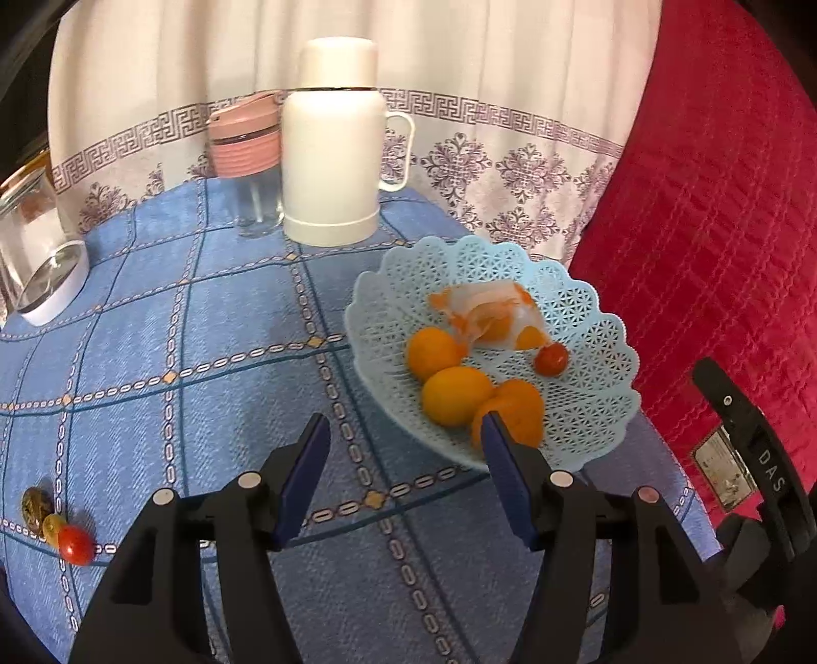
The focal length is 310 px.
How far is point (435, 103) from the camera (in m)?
0.444
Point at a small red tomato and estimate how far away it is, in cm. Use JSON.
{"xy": [551, 360], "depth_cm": 22.6}
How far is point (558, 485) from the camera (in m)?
0.069
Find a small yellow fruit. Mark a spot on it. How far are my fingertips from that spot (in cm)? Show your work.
Where the fingertips would meet: at (404, 418), depth ≈ 13.1 cm
Small yellow fruit: at (455, 393), depth ≈ 17.4 cm
Ahead = object depth − fingertip depth = 17.4 − 13.1 = 4.3 cm
Right of the fingertips ≈ 2.8 cm
Down from the fingertips ≈ -0.3 cm
Straight-line distance = √(ahead² + right² + down²) = √(4.3² + 2.8² + (-0.3)²) = 5.1 cm
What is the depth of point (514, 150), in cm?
57.8
